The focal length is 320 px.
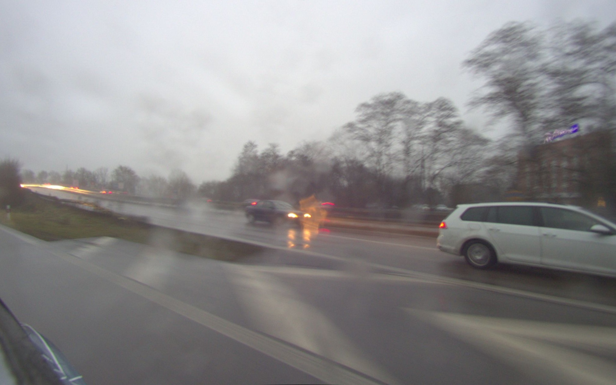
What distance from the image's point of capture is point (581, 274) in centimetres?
558

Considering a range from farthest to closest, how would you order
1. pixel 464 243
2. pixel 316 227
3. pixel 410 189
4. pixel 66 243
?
pixel 316 227, pixel 66 243, pixel 410 189, pixel 464 243

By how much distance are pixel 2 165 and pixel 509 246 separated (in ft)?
208

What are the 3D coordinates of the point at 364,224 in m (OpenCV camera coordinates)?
(3.26, 1.69, 17.01)

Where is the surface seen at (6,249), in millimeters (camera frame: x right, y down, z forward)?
(-9955, 1896, 10755)

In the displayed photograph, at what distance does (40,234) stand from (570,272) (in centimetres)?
1933

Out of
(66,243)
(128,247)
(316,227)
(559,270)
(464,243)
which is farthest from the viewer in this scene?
(316,227)

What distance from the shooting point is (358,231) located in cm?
1706

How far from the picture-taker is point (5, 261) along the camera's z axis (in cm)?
834

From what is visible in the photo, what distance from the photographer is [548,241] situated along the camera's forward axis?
19.5 ft

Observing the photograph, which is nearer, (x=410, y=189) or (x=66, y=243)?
(x=410, y=189)

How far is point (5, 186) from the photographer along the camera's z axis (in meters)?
46.3

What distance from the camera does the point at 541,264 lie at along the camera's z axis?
19.7 feet

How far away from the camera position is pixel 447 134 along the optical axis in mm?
43362

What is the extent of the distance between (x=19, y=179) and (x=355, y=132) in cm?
5131

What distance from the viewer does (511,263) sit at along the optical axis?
6.26 meters

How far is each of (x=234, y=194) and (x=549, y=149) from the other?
5865 cm

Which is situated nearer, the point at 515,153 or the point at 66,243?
the point at 66,243

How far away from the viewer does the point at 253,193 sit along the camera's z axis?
214 feet

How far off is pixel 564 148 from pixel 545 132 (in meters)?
2.02

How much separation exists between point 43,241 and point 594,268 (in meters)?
16.7

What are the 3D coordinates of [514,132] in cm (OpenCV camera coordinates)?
(1920, -522, 2912)
